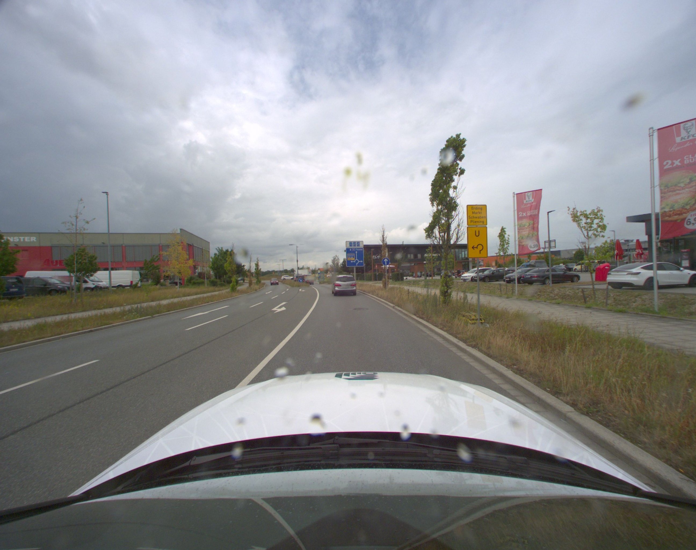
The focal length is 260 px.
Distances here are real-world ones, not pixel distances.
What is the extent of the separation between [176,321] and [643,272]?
24.4 metres

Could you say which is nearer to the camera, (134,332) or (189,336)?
(189,336)

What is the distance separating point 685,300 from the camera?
12.0 m

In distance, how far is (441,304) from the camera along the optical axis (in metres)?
9.66

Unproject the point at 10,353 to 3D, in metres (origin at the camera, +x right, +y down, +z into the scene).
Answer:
(-8.53, 1.96, 6.48)

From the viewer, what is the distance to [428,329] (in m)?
7.15

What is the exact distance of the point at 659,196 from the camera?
9.45 metres

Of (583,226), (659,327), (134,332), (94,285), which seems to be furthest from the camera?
(94,285)

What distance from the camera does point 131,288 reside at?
31537mm

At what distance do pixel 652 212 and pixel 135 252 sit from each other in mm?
73609

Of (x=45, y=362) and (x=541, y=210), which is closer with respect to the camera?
(x=45, y=362)

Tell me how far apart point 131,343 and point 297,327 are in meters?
4.15

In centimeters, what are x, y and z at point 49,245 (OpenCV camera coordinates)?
(-6008, -555, 5155)

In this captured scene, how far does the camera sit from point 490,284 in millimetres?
26754

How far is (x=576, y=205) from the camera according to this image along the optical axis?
13482mm

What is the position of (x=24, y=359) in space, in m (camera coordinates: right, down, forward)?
(-7.26, 1.88, 5.76)

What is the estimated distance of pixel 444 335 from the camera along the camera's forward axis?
605 cm

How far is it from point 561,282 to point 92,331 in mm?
31624

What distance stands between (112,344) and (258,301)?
36.1 feet

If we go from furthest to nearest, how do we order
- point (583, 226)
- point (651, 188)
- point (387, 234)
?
1. point (387, 234)
2. point (583, 226)
3. point (651, 188)

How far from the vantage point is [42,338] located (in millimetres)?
7770

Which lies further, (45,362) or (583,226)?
(583,226)

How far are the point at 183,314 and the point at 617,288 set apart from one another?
84.4ft
